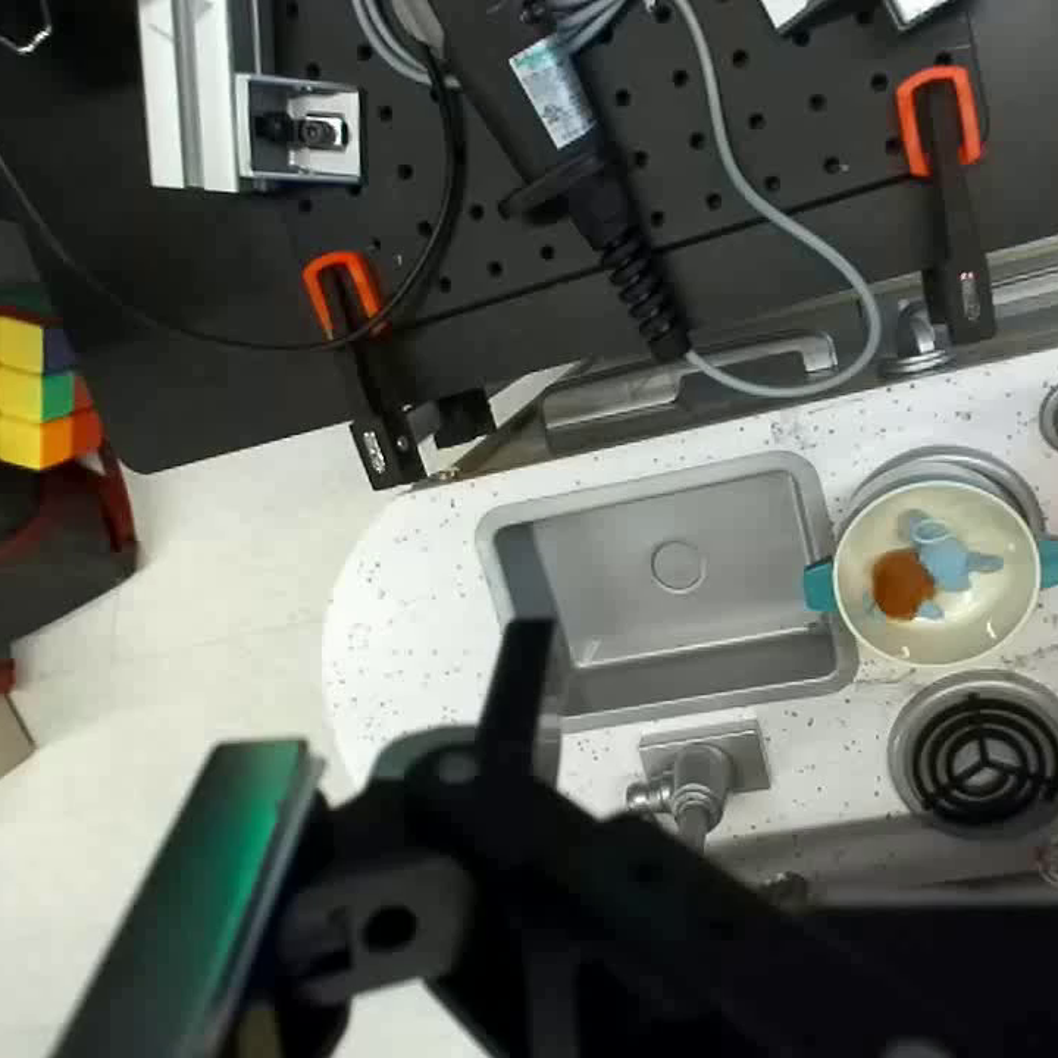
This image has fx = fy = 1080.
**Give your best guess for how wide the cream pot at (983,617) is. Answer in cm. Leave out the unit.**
12.6

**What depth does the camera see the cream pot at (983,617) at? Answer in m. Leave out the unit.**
0.695

